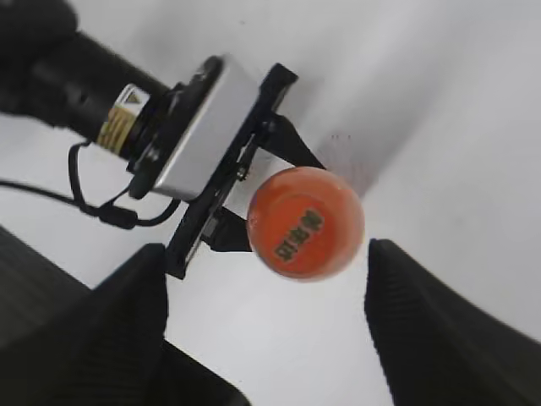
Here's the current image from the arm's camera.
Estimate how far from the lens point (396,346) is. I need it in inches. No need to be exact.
roughly 4 inches
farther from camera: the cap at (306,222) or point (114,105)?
point (114,105)
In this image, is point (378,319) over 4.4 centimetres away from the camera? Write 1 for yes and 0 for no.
1
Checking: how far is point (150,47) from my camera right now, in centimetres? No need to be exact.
roughly 43 centimetres
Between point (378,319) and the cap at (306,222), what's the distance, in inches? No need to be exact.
roughly 2 inches
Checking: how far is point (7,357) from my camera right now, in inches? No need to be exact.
roughly 3 inches
